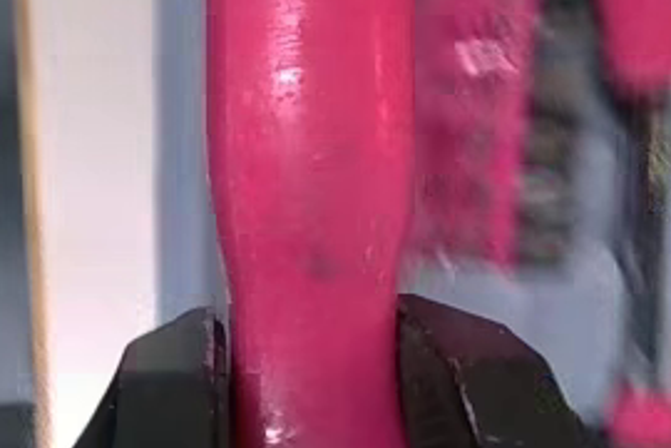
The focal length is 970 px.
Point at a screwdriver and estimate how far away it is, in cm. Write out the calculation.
Location: (314, 31)
Endpoints: (224, 253), (398, 253)
Size in pixels = 398 − 224 = 174 px
Actual size ≈ 1.6 cm
Distance from the camera = focal length × actual size ÷ size in pixels = 970 × 1.6 ÷ 174 = 8.9 cm
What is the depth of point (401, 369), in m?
0.088
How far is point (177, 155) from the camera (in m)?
0.155
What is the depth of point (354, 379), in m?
0.086
